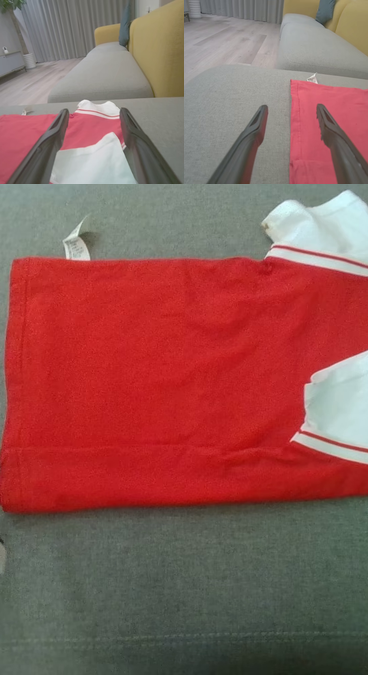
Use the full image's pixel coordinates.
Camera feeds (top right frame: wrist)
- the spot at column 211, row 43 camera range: 5.4 feet
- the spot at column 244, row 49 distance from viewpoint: 5.1 feet
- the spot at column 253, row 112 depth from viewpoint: 0.8 feet
